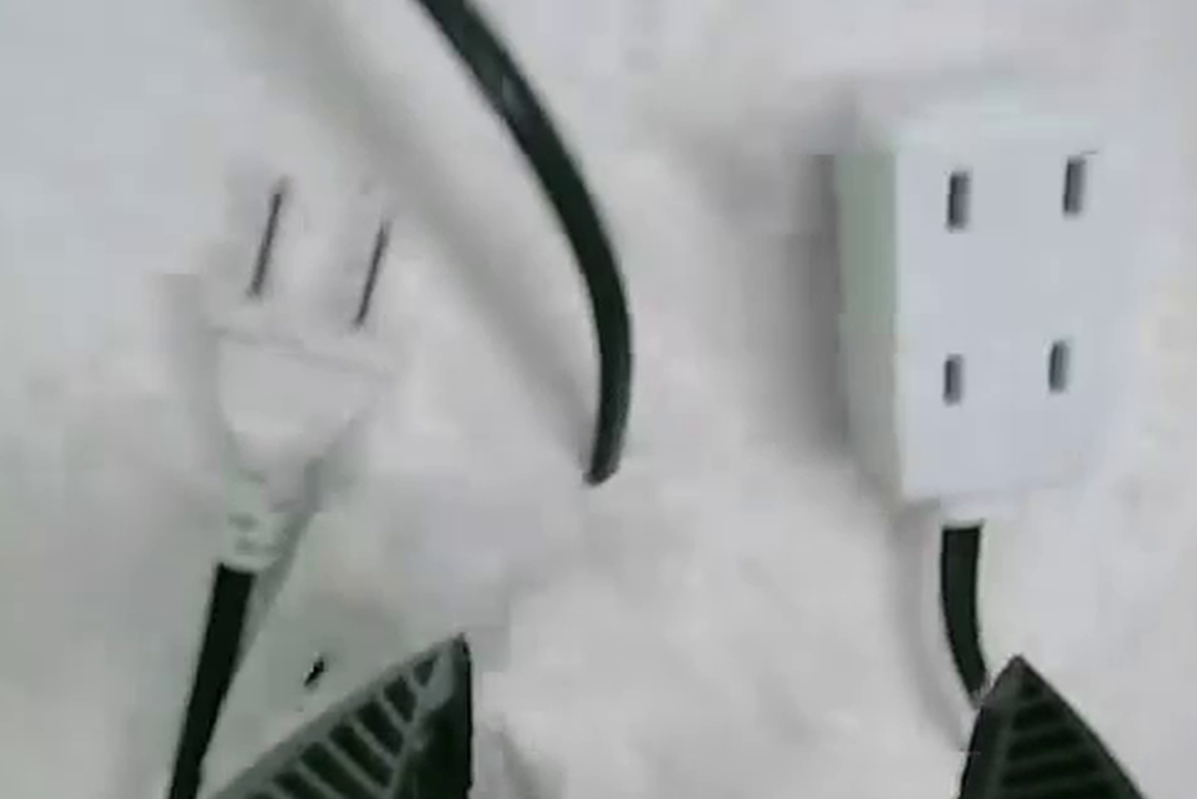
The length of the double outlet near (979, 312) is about 5 centimetres.
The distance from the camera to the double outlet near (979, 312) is 13 centimetres.
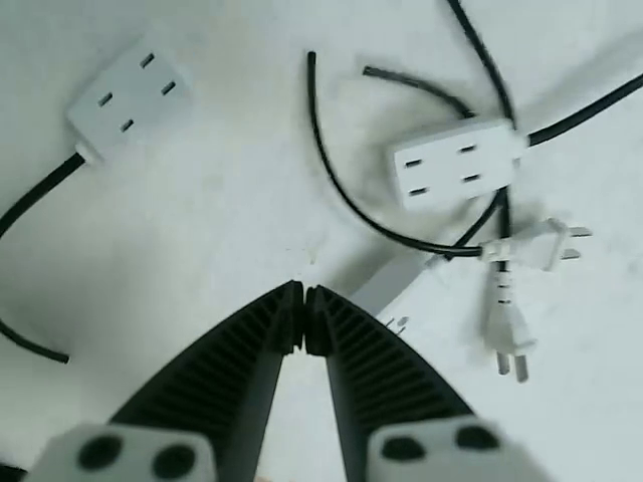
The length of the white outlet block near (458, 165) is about 6 centimetres.
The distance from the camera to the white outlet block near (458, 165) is 18 centimetres.
